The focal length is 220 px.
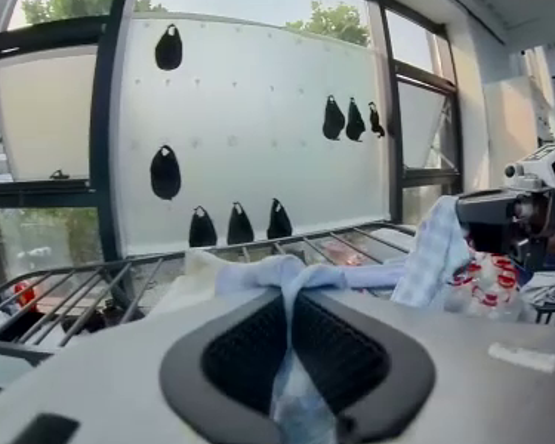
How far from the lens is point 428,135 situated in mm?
1587

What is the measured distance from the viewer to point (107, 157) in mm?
819

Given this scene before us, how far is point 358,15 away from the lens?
114.7 cm

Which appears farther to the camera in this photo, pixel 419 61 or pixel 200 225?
pixel 419 61

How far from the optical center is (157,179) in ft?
3.30

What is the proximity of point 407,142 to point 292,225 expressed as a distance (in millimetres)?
1122

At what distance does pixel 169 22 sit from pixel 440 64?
92.20 inches

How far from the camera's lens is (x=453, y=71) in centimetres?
143.1

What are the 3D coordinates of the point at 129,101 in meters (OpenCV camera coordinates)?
(-0.736, -0.558, 0.869)

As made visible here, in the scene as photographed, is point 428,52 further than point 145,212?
Yes

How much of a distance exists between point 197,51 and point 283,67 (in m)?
0.49

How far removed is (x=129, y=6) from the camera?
2.244 feet

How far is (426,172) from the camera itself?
1522 mm

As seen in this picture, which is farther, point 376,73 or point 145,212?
point 376,73

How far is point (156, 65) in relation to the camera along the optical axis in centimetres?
86.1

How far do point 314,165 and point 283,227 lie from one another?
15.93 inches

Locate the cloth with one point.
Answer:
(289, 280)

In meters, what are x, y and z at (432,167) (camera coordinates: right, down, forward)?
(1.360, -0.423, 1.669)
